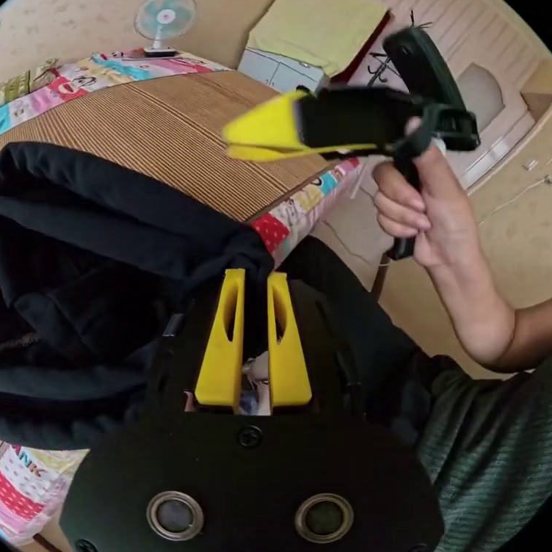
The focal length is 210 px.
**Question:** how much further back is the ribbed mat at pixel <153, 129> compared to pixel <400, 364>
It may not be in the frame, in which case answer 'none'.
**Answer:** About 52 mm

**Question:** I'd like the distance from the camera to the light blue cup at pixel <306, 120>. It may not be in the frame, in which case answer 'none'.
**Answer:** none

